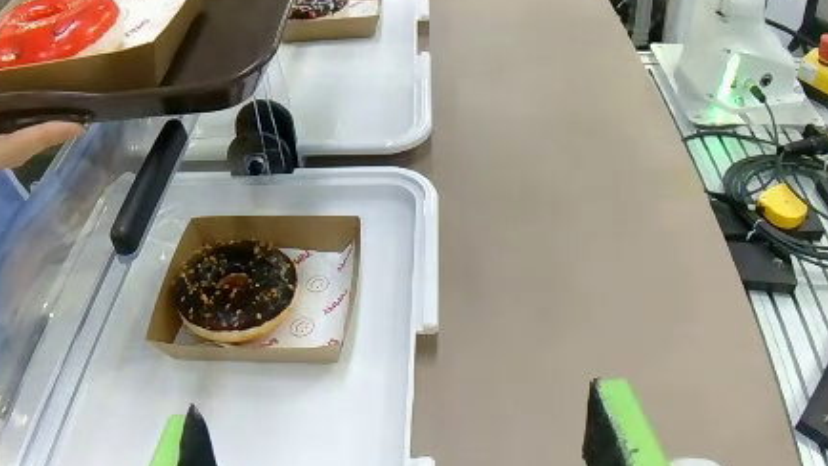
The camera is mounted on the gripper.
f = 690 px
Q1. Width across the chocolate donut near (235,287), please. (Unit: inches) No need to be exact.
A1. 4 in

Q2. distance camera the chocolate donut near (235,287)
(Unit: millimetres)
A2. 501 mm

